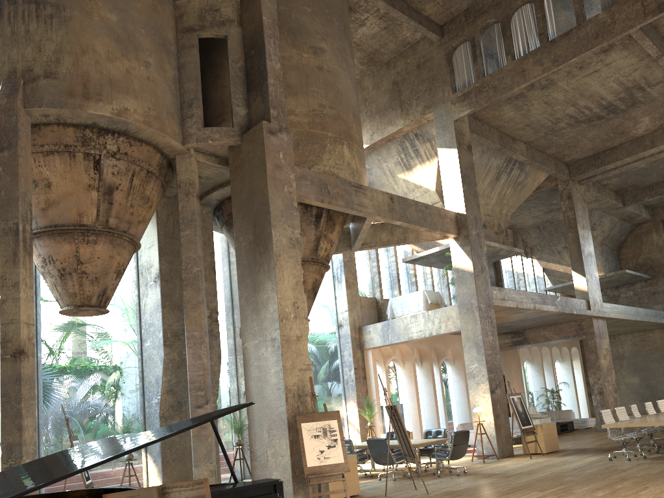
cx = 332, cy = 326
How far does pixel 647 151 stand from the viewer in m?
18.4

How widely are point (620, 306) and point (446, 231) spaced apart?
1096 cm

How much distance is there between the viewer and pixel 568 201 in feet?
66.2

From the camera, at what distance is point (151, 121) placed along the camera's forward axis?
9288 mm

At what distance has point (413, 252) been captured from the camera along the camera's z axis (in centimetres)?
2036

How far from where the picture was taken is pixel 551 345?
1021 inches

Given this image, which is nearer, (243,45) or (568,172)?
(243,45)

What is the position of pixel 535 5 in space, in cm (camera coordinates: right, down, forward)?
(480, -757, 1346)

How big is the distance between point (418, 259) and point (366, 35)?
6.79 m

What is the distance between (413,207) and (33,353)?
8.93 m

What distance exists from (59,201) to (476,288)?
965cm

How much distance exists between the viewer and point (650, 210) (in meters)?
26.3

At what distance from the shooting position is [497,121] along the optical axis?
651 inches

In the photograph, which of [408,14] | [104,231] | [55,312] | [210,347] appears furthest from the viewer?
[55,312]

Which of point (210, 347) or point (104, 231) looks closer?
point (104, 231)

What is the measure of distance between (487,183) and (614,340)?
13602 millimetres

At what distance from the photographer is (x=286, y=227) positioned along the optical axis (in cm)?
956

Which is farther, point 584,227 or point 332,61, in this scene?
point 584,227

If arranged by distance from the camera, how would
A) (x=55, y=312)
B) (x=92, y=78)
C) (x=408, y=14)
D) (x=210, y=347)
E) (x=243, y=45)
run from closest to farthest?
1. (x=92, y=78)
2. (x=243, y=45)
3. (x=210, y=347)
4. (x=408, y=14)
5. (x=55, y=312)

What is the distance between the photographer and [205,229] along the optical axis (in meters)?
12.7

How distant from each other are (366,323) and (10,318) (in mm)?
11872

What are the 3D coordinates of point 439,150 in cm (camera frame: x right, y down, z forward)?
(289, -475, 1537)

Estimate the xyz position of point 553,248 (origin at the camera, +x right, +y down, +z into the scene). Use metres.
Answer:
(10.12, -3.57, 26.05)
